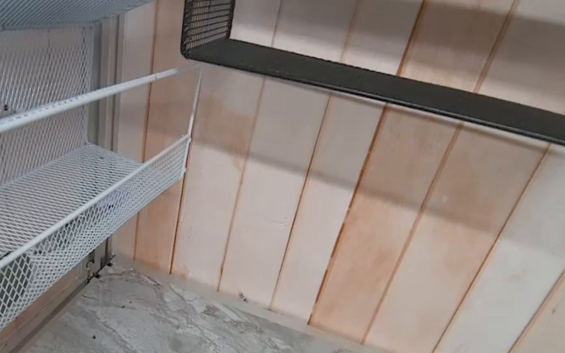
Q1. What depth would a depth sensor at the camera report for the point at (345,171), in centimeters?
A1. 43.8 centimetres

Q2. What depth does the camera see the point at (37,289) at, in centimeters?
A2. 22.4 centimetres

Q3. At what distance from the camera does the point at (489,15) appear, in centimeters?
A3. 39.1 centimetres

